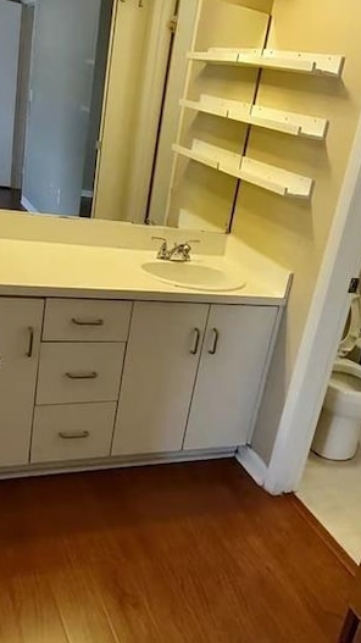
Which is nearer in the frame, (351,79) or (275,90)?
(351,79)

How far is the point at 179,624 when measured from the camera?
181cm

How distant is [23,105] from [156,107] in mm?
531

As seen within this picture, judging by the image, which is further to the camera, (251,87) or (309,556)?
(251,87)

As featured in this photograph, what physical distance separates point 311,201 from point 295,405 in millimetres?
776

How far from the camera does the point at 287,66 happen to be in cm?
222

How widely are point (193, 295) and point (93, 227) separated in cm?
57

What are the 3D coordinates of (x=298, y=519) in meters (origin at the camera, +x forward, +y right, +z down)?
(2.39, 0.48, 0.80)

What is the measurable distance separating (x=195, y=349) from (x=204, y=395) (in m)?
0.23

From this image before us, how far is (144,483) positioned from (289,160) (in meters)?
1.40

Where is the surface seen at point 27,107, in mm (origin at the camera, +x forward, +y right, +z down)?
(2431, -566, -793)

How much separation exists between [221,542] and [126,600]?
46 cm

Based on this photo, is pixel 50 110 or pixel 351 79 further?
pixel 50 110

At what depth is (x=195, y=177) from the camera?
2761 mm

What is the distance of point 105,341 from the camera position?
223 cm

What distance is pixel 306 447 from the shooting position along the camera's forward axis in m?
2.48

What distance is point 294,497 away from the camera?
2.54 m

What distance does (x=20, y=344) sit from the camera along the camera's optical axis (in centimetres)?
210

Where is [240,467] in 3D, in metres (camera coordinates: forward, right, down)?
(2.69, 0.27, 0.66)

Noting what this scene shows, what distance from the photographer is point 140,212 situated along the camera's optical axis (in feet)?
8.70

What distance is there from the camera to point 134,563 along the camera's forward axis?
2036 mm
